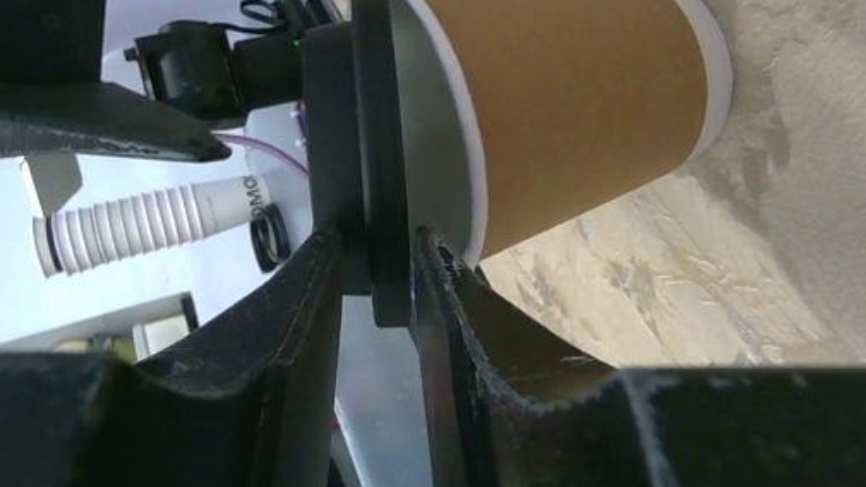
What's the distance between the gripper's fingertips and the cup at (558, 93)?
2.2 inches from the fingertips.
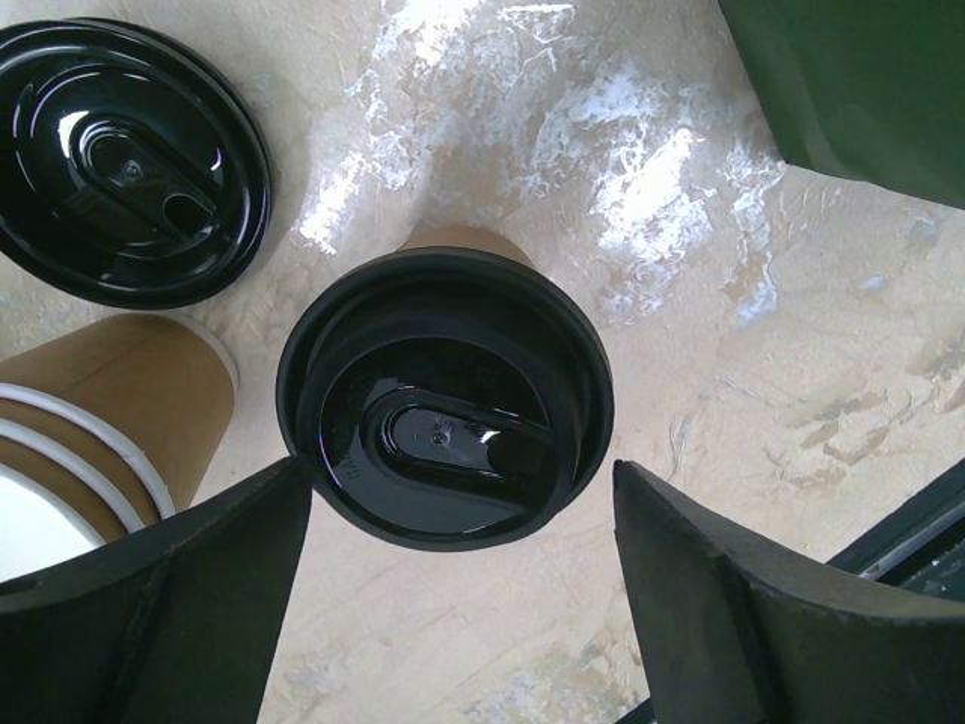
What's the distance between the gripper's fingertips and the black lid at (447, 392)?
1.0 inches from the fingertips.
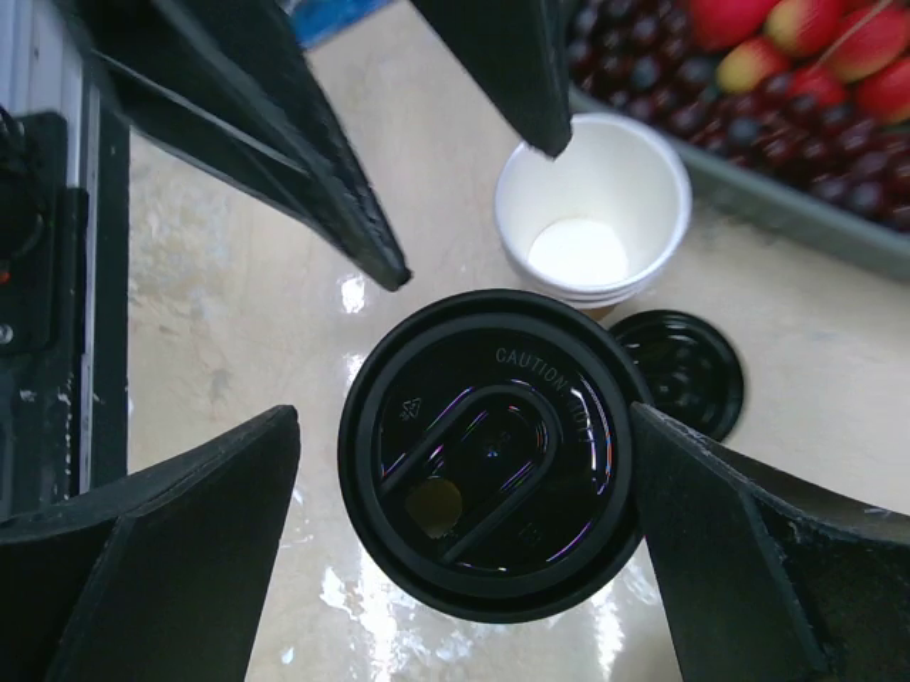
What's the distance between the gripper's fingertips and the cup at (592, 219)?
5.9 inches from the fingertips.
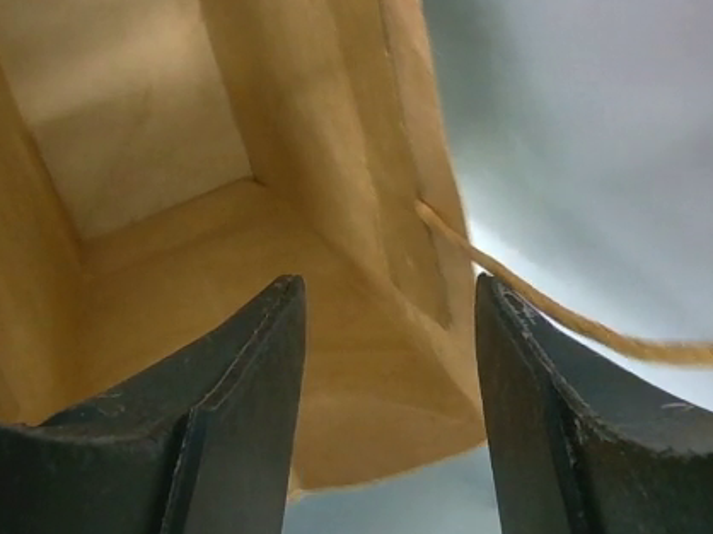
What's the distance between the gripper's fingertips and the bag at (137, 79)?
10.9 inches from the fingertips.
